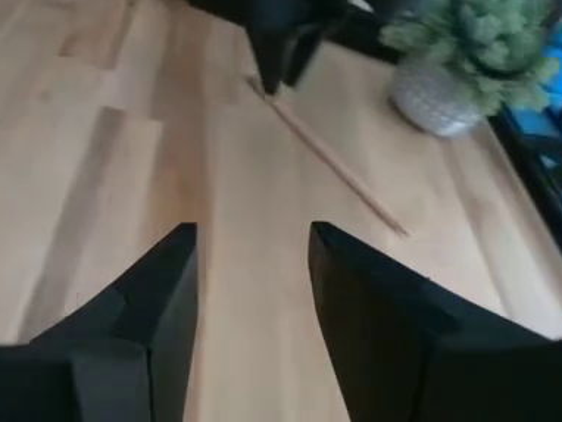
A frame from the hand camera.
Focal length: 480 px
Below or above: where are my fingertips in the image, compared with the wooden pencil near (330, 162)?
below
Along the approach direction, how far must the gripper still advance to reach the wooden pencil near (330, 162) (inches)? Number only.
10.1
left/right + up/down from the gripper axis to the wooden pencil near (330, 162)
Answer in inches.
3.1 to the right, then 3.2 down
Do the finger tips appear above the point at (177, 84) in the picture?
no
